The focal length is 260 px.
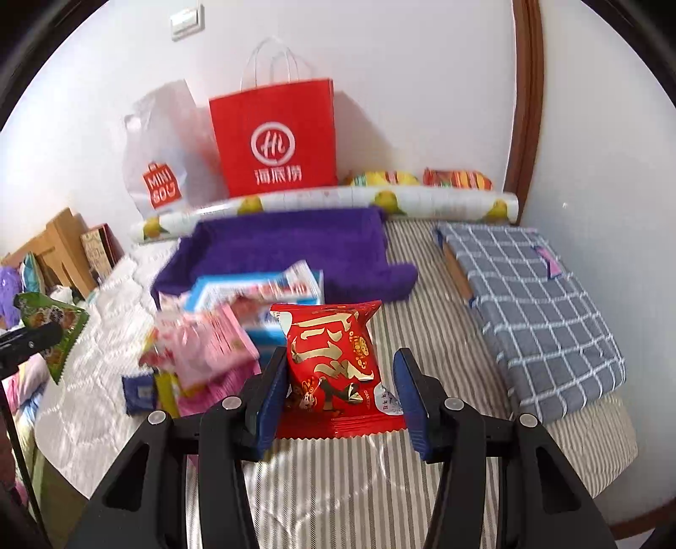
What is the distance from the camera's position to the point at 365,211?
442mm

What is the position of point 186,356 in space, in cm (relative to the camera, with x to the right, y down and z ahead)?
(-13.4, 5.9, 18.8)

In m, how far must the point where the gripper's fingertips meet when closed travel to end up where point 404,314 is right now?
0.204

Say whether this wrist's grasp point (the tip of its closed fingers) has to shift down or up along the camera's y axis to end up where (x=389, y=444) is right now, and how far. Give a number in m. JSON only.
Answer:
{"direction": "down", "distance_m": 0.107}

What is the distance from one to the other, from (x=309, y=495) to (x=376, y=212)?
41.1 centimetres

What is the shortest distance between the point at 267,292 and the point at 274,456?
158 millimetres

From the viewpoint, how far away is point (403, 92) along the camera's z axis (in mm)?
446

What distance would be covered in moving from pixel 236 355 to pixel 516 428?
19.5 centimetres

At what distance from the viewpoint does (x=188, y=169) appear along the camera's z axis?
0.413 m

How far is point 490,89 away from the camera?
0.412 meters

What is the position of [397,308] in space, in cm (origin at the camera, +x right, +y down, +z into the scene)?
(6.9, 2.7, 32.6)

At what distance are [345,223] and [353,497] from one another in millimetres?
406

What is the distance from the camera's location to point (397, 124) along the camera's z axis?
0.500 m

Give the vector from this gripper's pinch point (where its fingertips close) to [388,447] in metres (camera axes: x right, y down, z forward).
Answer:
(0.040, 0.109, 0.072)

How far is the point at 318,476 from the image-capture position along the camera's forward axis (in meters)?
0.183

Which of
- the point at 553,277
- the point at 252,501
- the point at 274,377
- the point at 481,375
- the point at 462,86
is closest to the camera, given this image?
the point at 274,377

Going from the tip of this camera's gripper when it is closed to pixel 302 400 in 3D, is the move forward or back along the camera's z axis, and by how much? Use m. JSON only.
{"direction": "back", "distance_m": 0.029}

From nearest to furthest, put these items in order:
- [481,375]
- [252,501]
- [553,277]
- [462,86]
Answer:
[252,501] → [481,375] → [553,277] → [462,86]

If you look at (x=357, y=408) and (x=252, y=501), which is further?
(x=252, y=501)

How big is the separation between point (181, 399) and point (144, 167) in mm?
498

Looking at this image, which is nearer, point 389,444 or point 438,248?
point 389,444

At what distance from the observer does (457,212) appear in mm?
467

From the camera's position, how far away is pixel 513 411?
0.638ft

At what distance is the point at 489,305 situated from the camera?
270 millimetres

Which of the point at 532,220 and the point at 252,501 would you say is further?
the point at 532,220

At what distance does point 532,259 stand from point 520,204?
1.086 feet

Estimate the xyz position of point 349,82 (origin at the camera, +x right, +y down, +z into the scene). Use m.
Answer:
(0.013, -0.440, 0.433)
